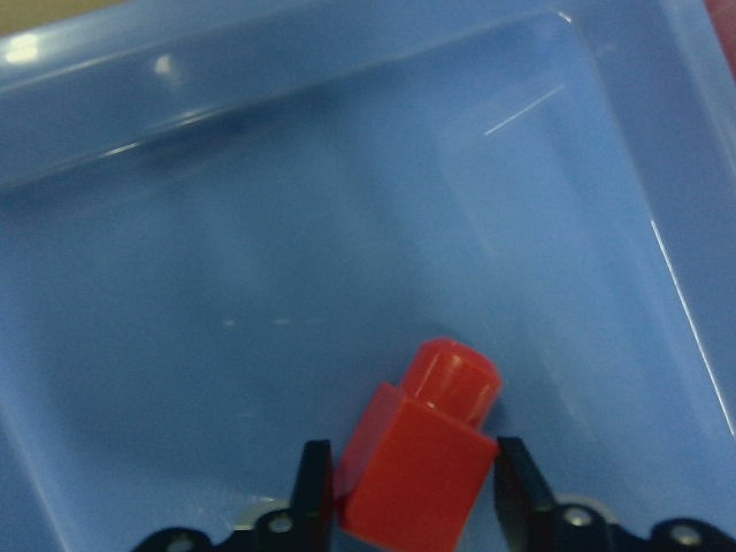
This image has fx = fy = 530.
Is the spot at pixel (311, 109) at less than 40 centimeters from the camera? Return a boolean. true
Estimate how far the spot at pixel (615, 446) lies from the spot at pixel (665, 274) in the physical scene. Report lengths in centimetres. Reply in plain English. The distance of the spot at pixel (665, 274) from the spot at pixel (615, 446) is about 6 centimeters.
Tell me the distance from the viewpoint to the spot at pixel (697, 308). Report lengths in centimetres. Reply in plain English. The distance between the lens and the spot at pixel (697, 308) is 19 centimeters.
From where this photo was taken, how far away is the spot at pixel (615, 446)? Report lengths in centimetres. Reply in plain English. The spot at pixel (615, 446) sits 18 centimeters from the camera.
